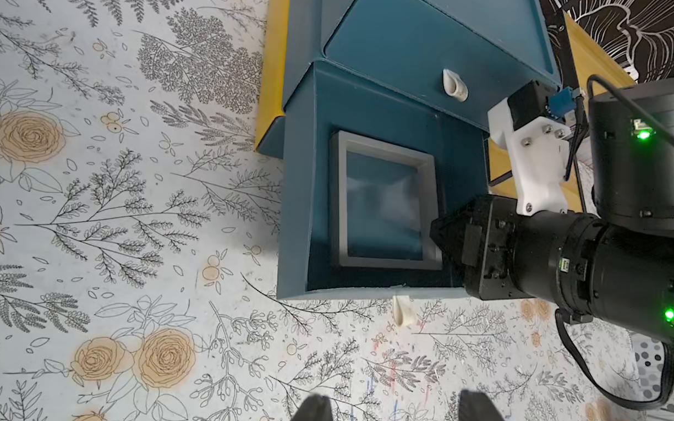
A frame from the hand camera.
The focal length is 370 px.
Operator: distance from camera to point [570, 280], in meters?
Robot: roughly 0.202 m
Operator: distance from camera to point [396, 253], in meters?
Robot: roughly 0.321 m
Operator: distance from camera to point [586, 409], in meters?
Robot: roughly 0.513 m
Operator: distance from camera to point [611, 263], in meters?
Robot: roughly 0.180 m
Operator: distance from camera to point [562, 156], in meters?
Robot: roughly 0.243 m
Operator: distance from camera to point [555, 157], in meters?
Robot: roughly 0.243 m
